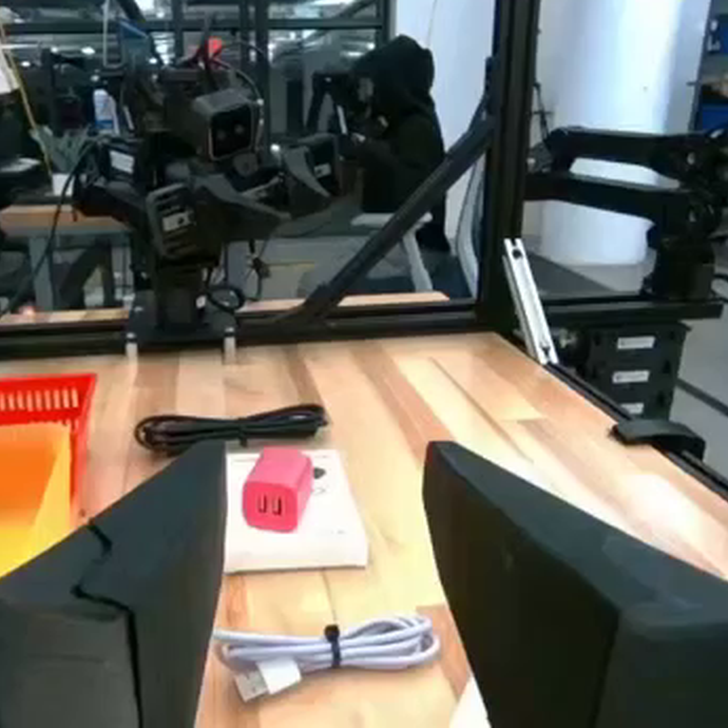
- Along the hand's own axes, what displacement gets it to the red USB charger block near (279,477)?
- Left by 0.2 in, then down by 5.7 in, then forward by 9.8 in.
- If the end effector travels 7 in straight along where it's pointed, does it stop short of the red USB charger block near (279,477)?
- Yes.
